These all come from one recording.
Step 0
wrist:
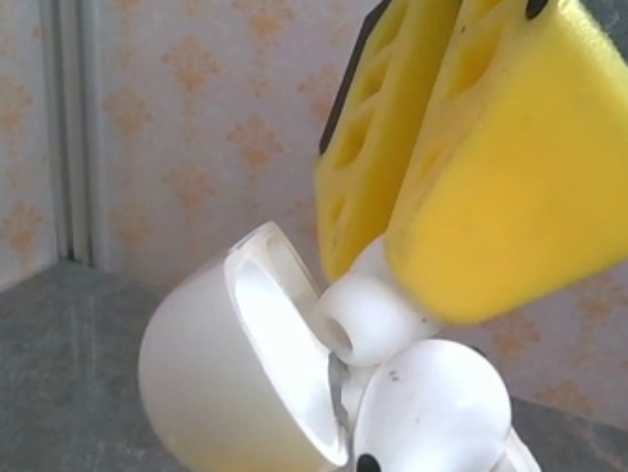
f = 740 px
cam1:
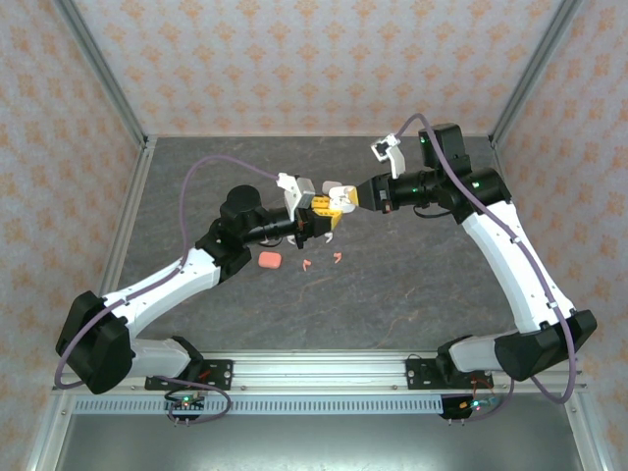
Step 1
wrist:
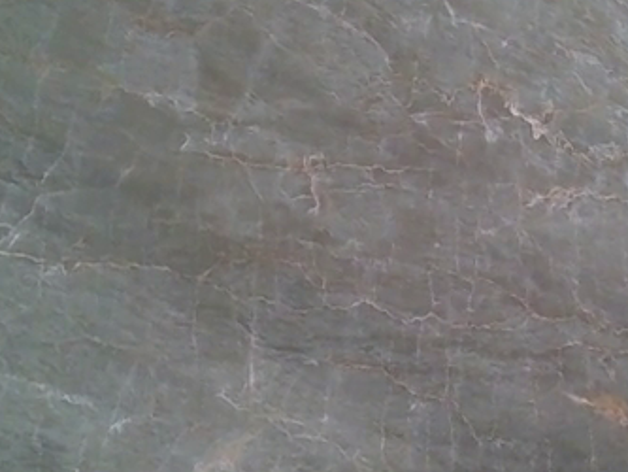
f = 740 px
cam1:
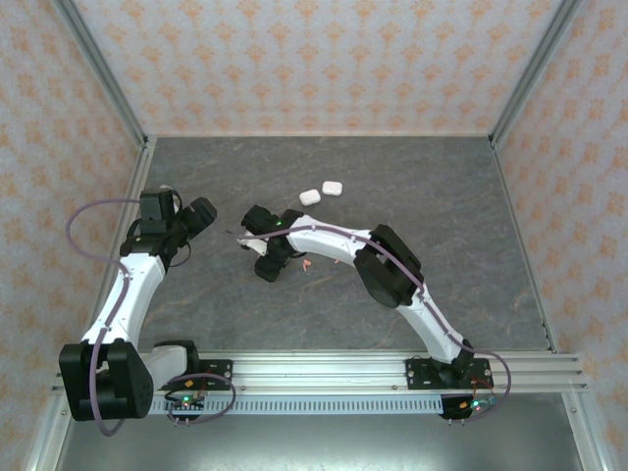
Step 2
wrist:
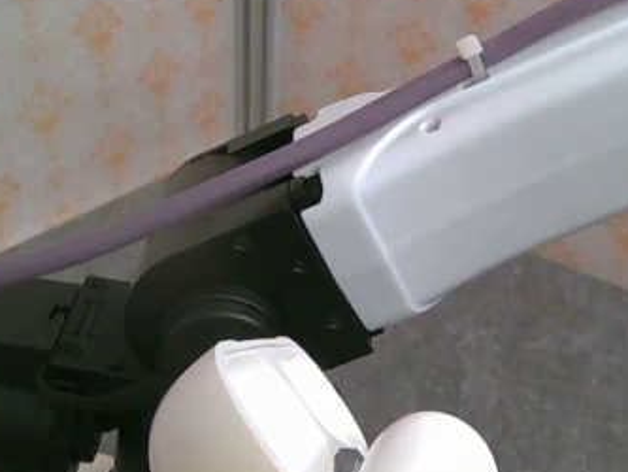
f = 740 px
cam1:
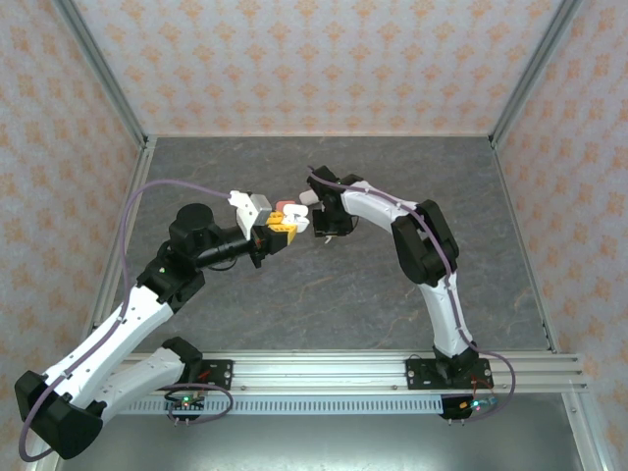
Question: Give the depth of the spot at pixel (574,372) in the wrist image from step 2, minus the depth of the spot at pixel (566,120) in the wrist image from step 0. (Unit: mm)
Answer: 508

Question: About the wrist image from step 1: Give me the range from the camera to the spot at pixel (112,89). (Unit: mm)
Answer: 257

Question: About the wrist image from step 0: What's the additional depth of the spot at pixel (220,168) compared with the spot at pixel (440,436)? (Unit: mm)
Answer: 698

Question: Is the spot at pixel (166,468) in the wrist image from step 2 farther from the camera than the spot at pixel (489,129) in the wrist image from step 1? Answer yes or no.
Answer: no

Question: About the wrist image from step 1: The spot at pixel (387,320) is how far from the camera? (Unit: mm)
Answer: 268

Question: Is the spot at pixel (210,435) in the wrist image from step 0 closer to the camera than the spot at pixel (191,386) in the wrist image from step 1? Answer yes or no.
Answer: yes

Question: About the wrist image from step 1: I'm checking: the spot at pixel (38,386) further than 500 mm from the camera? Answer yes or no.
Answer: no

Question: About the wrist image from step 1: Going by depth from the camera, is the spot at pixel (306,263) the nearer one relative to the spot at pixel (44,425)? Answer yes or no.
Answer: no

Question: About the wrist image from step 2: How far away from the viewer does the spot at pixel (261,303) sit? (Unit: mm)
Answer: 214

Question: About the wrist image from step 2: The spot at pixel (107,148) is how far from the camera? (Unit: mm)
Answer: 803

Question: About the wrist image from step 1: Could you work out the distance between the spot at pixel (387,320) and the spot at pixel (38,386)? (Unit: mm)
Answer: 115

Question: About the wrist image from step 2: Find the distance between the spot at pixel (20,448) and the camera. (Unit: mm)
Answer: 250

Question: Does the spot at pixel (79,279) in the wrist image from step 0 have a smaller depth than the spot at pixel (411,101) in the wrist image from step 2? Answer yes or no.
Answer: no

